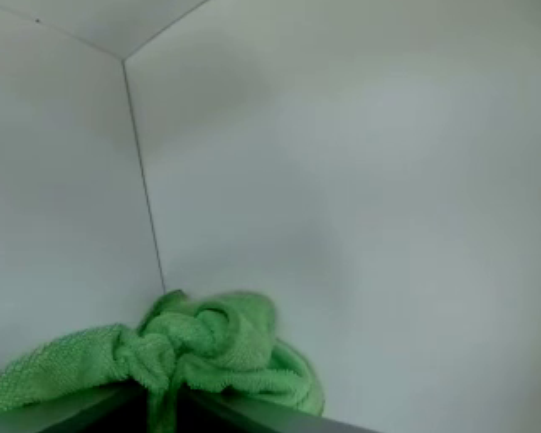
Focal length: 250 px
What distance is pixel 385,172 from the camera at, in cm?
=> roughly 10.2 centimeters
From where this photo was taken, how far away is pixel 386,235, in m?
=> roughly 0.101 meters
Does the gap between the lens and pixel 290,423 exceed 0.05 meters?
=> yes
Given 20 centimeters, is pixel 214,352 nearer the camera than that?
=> yes
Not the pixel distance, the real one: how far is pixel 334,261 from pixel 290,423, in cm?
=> roughly 6.1 centimeters
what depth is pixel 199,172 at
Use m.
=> roughly 0.123 meters
